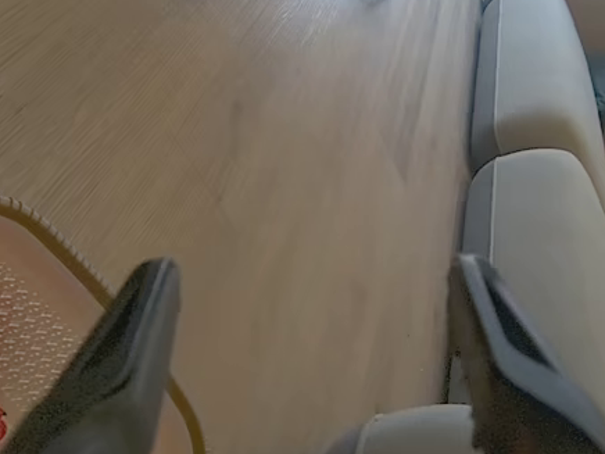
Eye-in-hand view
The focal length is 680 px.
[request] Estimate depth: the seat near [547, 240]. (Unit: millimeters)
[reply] 1574
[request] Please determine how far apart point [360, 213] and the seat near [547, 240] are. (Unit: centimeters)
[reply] 54.3
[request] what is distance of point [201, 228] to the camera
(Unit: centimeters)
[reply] 85.9
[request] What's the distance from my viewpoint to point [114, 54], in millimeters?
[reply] 785
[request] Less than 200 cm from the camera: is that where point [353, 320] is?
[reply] yes
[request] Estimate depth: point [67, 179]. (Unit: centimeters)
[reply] 68.5
